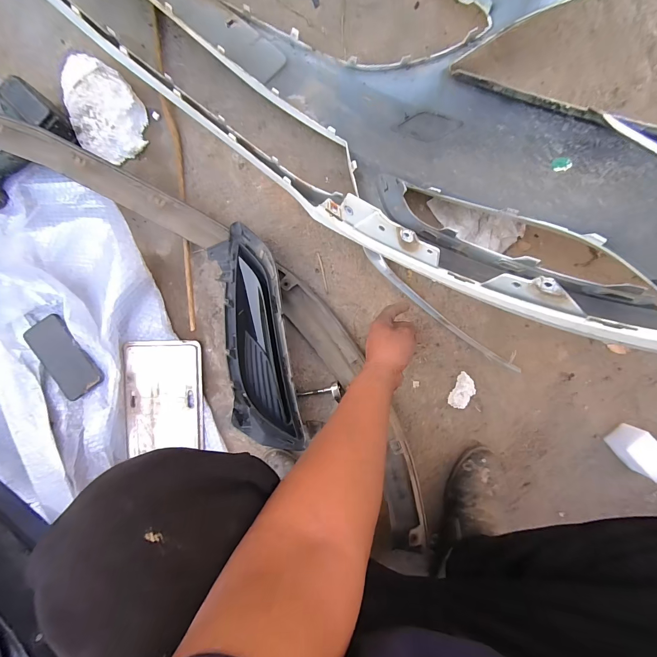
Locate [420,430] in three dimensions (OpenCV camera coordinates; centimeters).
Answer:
(17.6, 19.4, 60.7)

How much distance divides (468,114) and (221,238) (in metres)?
0.501

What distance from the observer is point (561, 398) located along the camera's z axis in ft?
1.957

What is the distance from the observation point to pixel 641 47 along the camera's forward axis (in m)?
0.598

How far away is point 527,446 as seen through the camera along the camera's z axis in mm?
597

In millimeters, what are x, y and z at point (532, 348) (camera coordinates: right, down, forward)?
(385, 38, 599)

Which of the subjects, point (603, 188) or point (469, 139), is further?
point (469, 139)

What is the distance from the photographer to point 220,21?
23.50 inches

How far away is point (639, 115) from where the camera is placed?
1.968 ft

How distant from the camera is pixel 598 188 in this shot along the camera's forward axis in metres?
0.484

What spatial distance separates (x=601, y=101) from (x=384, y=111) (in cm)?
41.3

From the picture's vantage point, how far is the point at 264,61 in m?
0.603

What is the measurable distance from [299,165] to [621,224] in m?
0.531

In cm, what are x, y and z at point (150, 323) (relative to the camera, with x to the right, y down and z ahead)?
(-34.9, -0.9, 62.3)

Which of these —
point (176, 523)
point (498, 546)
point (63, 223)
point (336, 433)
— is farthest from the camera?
point (63, 223)

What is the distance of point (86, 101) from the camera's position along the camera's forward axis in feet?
1.926

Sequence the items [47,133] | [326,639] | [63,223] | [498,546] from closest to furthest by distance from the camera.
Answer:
[326,639]
[498,546]
[47,133]
[63,223]

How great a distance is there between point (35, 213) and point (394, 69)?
746mm

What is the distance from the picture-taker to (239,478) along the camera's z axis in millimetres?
269

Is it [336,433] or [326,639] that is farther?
[336,433]

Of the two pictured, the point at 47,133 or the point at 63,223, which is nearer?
the point at 47,133

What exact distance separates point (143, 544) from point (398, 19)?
88.2cm

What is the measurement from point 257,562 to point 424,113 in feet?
2.319
